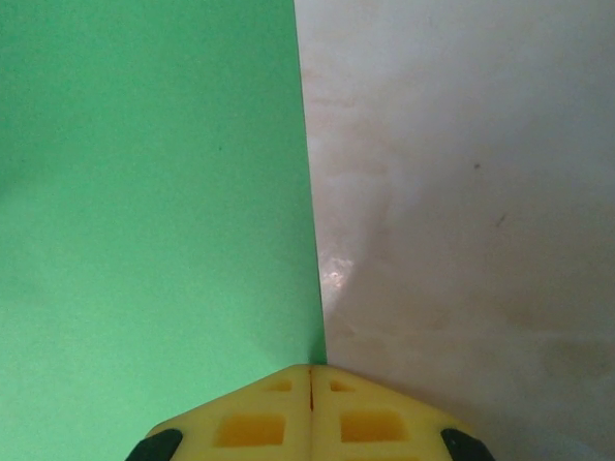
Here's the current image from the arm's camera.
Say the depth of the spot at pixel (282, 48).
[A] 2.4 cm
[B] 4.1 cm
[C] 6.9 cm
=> C
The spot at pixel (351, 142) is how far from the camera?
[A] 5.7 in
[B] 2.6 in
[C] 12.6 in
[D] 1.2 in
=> B
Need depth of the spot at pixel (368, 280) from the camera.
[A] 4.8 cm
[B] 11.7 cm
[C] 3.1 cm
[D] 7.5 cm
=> D
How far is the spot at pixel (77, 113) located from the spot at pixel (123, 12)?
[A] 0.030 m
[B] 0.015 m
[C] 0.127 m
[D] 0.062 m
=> A
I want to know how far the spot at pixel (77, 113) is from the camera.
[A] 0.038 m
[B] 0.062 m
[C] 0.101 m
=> C
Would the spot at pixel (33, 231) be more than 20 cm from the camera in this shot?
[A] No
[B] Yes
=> A
